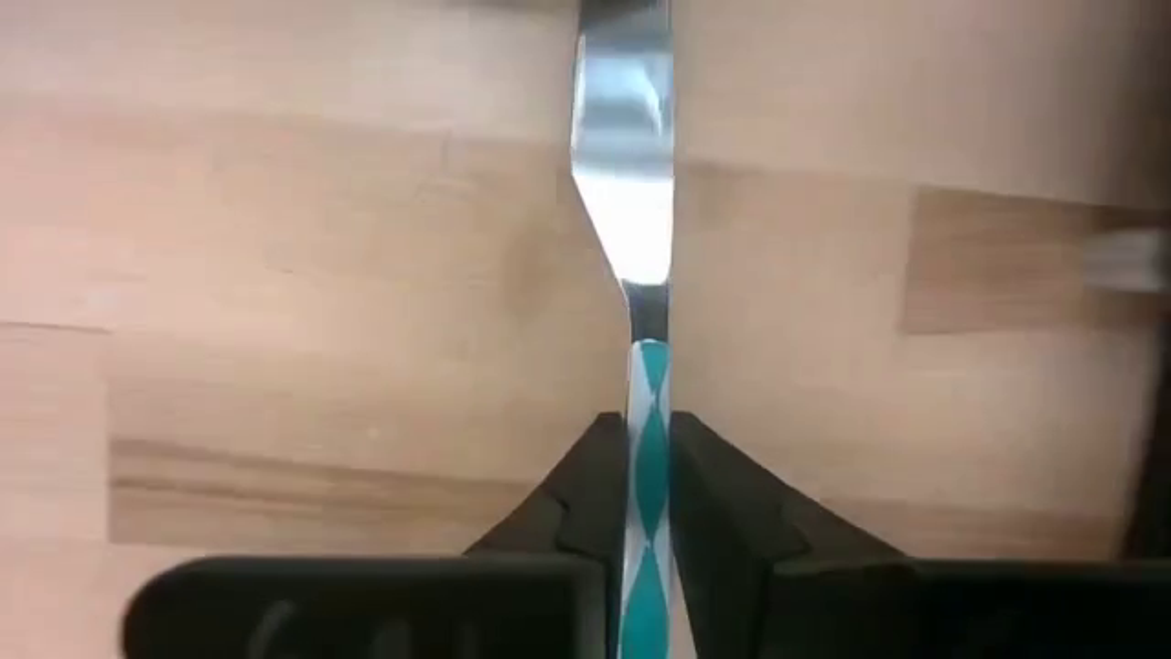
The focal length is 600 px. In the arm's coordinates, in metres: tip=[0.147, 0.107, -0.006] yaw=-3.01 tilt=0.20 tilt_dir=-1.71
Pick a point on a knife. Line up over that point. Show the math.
Knife: at (630, 202)
Where the gripper would land: (636, 409)
Error right in the picture ≈ -0.002 m
Error up in the picture ≈ 0.042 m
Picture right, in the arm's axes = (cos(yaw), sin(yaw)) = (cos(-3.01), sin(-3.01)) = (-0.991, -0.131)
Picture up, in the arm's axes = (-sin(yaw), cos(yaw)) = (0.131, -0.991)
Move = error right × picture right + error up × picture up = -0.002 × (-0.991, -0.131) + 0.042 × (0.131, -0.991) = (0.007, -0.041) m
Target = tip + move = (0.147, 0.107) + (0.007, -0.041) = (0.154, 0.066) m
Length of the move = √(0.007² + (-0.041)²) = 0.042 m
Lined up before moving (within 0.02 m)? 0.042 ≥ 0.02, so no
